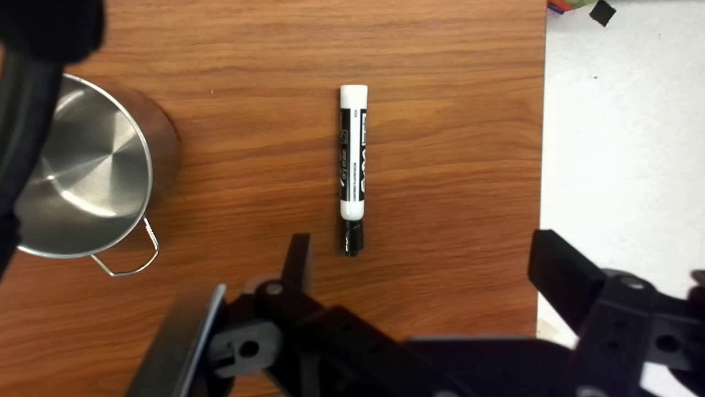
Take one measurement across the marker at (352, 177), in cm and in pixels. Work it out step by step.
Physical span: about 12.2 cm
Opposite edges: (352, 256), (354, 85)
Apparent span = sqrt((354 - 352)^2 + (256 - 85)^2) = 171 px
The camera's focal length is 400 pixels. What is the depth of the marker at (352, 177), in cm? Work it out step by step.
Depth = focal length * physical span / apparent span = 400 * 12.2 / 171 = 28.5 cm
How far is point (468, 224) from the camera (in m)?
0.32
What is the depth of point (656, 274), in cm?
111.1
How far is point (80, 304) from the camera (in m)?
0.29
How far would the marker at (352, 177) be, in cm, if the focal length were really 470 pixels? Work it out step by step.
Depth = focal length * physical span / apparent span = 470 * 12.2 / 171 = 33.5 cm
